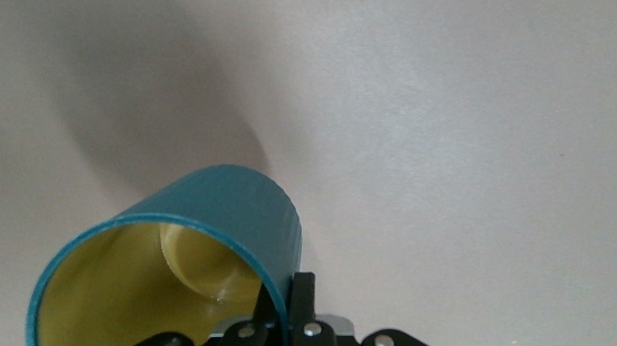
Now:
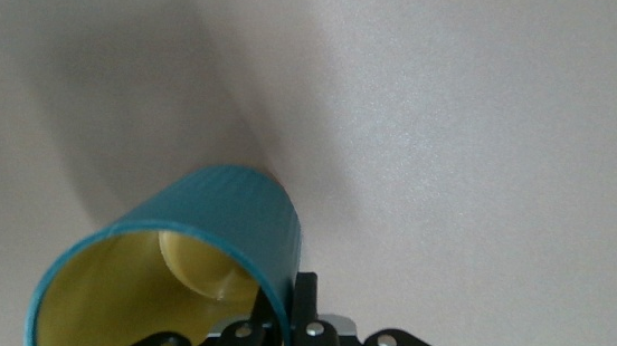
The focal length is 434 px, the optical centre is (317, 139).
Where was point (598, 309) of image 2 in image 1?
[552, 286]
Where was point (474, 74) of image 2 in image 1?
[442, 110]
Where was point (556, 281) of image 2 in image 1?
[517, 266]
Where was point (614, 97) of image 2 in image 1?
[552, 121]
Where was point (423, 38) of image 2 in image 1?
[400, 85]
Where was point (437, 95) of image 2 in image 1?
[414, 128]
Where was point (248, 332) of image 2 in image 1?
on the gripper
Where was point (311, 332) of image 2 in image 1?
on the gripper
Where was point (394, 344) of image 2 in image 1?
on the gripper
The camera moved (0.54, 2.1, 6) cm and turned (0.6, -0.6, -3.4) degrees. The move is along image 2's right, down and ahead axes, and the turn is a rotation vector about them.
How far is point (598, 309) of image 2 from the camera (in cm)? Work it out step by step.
In image 1: (552, 286)
Lens distortion: small
Corrected for the turn = (552, 286) rotated by (-0.6, 0.6, 3.4) degrees = (549, 306)
Shift in x = 549 − 598 = -49 px
Pixels from centre = 549 − 317 = 232 px
Depth = (focal length × move right − pixels from centre × move ahead) ÷ shift = (434 × 0.54 − 232 × 6) ÷ (-49) = (234.36 − 1392) ÷ (-49) = -1157.64 ÷ (-49) = 23.6 cm
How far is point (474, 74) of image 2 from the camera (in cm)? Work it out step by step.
In image 1: (442, 110)
Lens distortion: small
Corrected for the turn = (442, 110) rotated by (-0.6, 0.6, 3.4) degrees = (448, 122)
Shift in y = 122 − 74 = 48 px
Pixels from centre = 122 − 139 = -17 px
Depth = (focal length × move down − pixels from centre × move ahead) ÷ shift = (434 × 2.1 − (-17) × 6) ÷ 48 = (911.4 − (-102)) ÷ 48 = 1013.4 ÷ 48 = 21.1 cm
